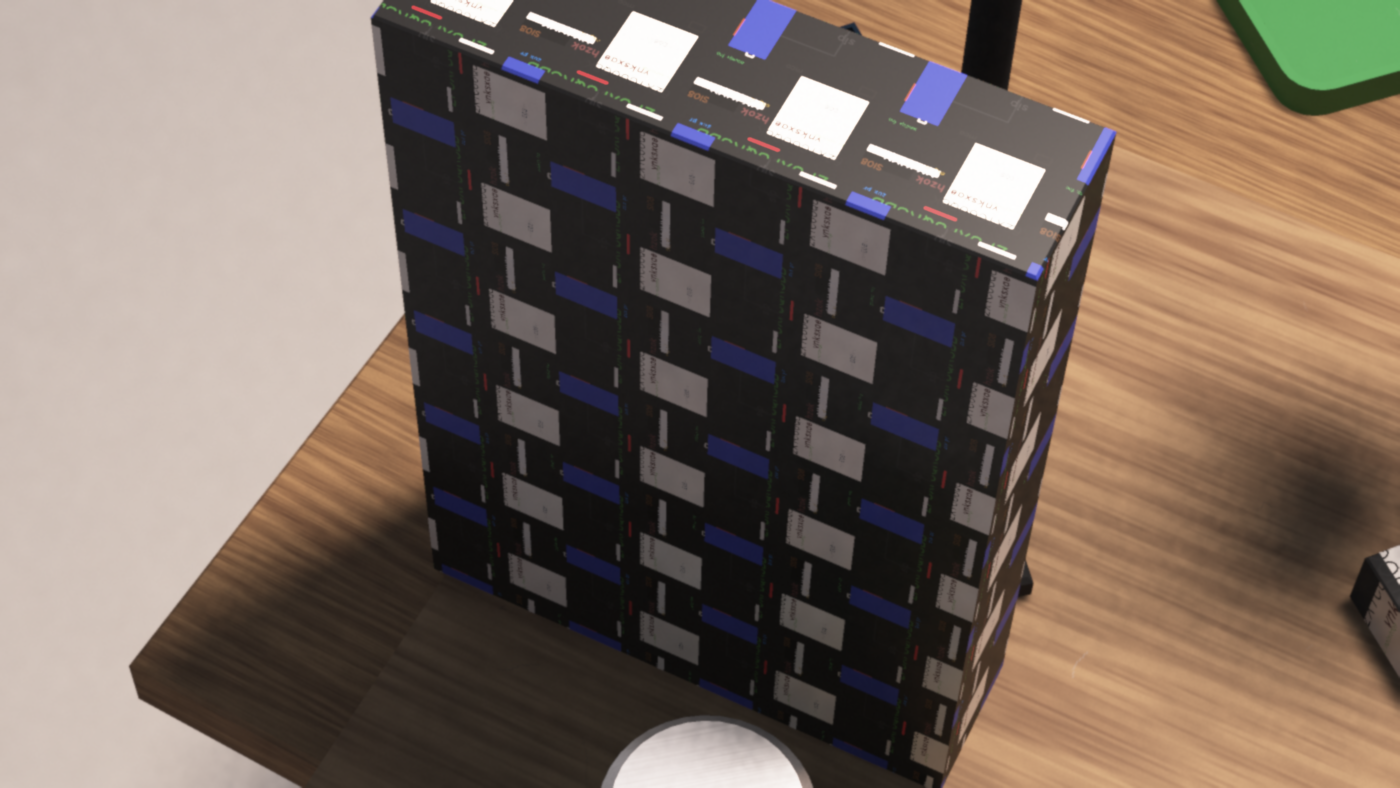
The distance from the camera to the box at (737, 343) is 83.8 centimetres.
From the look of it, the spot at (56, 653) is 190.7 centimetres from the camera.
For the spot at (428, 119) versus the spot at (815, 12), the deeper object is the spot at (815, 12).
The spot at (977, 501) has a depth from the camera of 84.4 centimetres.
The camera's distance to the spot at (1022, 597) is greater than its distance to the spot at (544, 191) by 21.7 centimetres.
